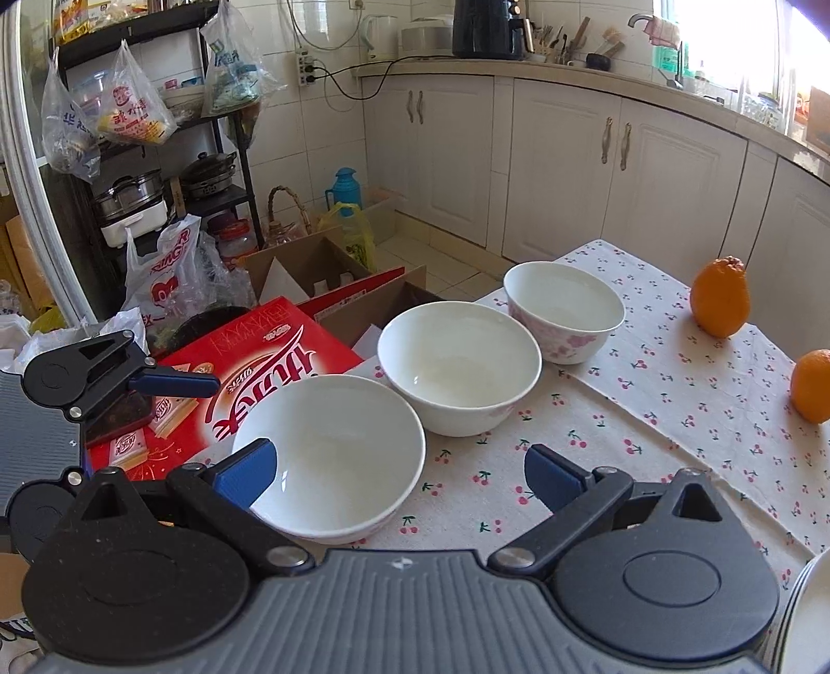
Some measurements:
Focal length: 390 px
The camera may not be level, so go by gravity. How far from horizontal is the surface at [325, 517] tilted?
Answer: 6°
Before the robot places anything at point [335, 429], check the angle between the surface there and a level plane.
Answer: 54°
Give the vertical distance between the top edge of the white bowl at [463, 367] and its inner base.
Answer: 2.0 inches
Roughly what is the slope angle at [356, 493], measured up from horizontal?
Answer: 22°
